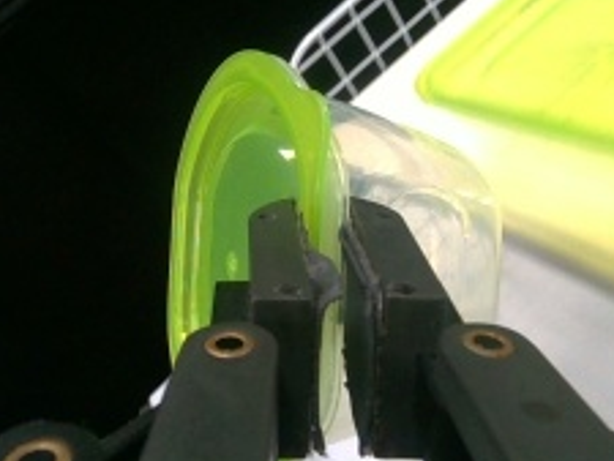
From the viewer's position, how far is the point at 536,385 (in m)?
0.065

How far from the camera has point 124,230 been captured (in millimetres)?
1232

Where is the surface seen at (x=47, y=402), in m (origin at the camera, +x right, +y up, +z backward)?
(-0.576, -0.382, -1.289)

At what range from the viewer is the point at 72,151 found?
1120 mm

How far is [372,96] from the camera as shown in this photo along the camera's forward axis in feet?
1.202

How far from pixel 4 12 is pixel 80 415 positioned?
2.910ft

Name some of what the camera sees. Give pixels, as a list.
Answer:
- container (312, 227)
- green lid (230, 203)

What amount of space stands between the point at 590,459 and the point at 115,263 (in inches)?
50.07

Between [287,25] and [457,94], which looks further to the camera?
[287,25]

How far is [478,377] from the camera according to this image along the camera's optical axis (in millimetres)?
66

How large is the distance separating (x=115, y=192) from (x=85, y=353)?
376mm

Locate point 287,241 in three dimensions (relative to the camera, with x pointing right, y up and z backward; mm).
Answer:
(-3, -2, -97)

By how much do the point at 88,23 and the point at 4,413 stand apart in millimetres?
839

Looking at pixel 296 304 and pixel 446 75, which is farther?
pixel 446 75

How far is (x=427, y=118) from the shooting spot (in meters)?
0.316

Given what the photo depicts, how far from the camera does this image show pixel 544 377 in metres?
0.067

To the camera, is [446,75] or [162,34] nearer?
[446,75]

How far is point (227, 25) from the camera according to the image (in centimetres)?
118.8
